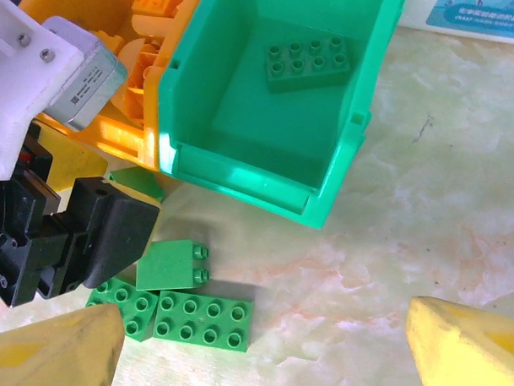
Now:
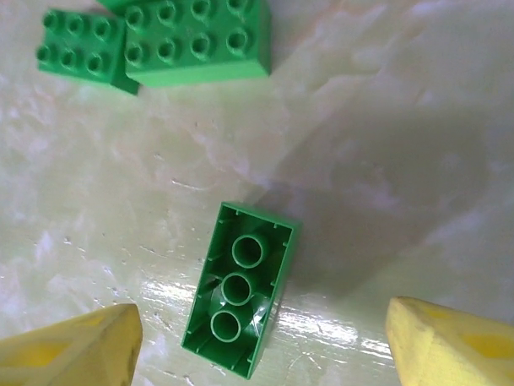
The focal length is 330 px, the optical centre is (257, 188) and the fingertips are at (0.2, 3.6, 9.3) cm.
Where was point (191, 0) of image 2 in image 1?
[206, 300]
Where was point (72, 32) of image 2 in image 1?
[118, 300]
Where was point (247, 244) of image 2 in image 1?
out of view
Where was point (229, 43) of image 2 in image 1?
[229, 341]
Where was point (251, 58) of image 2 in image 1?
[241, 351]
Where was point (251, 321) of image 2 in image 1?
out of view
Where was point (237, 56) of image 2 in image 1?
[232, 348]
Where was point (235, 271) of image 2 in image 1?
out of view
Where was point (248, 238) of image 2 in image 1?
out of view
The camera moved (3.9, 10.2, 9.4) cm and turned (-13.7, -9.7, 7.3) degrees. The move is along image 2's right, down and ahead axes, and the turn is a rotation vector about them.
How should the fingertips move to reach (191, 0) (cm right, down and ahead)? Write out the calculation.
Match in image 1: (206, 300)
Lens distortion: small
Without the rotation = (206, 300) rotated by (13.7, 9.7, -7.3) degrees = (272, 218)
Shift in y = 218 - 0 = 218 px
Pixels from centre = 218 - 188 = 30 px
Depth = (focal length * move down - pixels from centre * move ahead) / shift = (330 * 10.2 - 30 * 9.4) / 218 = (3366 - 282) / 218 = 3084 / 218 = 14.1 cm
Right of the camera = (x - centre x) * depth / focal length = (191 - 257) * 14.1 / 330 = -2.8 cm
Down from the camera = (y - centre y) * depth / focal length = (0 - 188) * 14.1 / 330 = -8.0 cm
Offset = (right, down, depth) - fingertips = (-2.8, -8.0, 14.1) - (0.2, 3.6, 9.3) = (-3.0, -11.6, 4.8) cm
If I closed now, would that point be between the fingertips? no
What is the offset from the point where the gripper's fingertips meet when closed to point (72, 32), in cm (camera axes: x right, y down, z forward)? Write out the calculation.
Match in image 1: (118, 300)
Lens distortion: small
Without the rotation = (118, 300) rotated by (13.7, 9.7, -7.3) degrees = (194, 225)
Shift in y = 225 - 32 = 193 px
Pixels from centre = 225 - 188 = 37 px
Depth = (focal length * move down - pixels from centre * move ahead) / shift = (330 * 10.2 - 37 * 9.4) / 193 = (3366 - 347.8) / 193 = 3018.2 / 193 = 15.6 cm
Right of the camera ≈ -8.9 cm
Down from the camera ≈ -7.5 cm
Offset = (right, down, depth) - fingertips = (-8.9, -7.5, 15.6) - (0.2, 3.6, 9.3) = (-9.1, -11.1, 6.3) cm
If I closed now, would that point be between the fingertips? no
